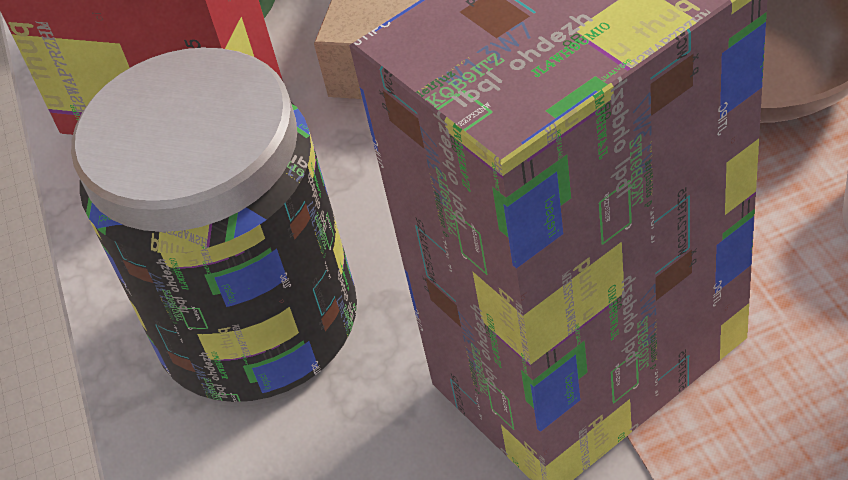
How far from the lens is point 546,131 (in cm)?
35.6

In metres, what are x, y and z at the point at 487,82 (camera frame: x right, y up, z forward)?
(0.017, 0.042, 0.370)

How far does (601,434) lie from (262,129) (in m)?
0.155

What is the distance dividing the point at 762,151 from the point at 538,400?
190 millimetres

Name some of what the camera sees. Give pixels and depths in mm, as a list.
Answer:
- jar (217, 222): 453 mm

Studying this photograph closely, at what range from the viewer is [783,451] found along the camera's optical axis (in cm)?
48.0

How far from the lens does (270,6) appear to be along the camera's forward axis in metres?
0.673

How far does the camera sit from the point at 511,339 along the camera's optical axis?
0.420 metres

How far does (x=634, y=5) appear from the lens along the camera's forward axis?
0.382m

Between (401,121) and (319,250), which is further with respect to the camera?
(319,250)

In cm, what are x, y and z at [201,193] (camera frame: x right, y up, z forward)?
(-7.1, 1.5, 44.2)

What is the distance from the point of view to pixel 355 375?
1.733 ft

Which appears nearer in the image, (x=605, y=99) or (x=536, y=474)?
(x=605, y=99)

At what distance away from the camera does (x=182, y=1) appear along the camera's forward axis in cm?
54.8

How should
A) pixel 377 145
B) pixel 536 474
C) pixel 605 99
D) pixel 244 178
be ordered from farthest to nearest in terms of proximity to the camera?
pixel 536 474 → pixel 244 178 → pixel 377 145 → pixel 605 99

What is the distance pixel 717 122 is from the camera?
0.409m

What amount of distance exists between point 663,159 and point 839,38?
0.228 metres

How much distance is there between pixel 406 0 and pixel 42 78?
0.163m
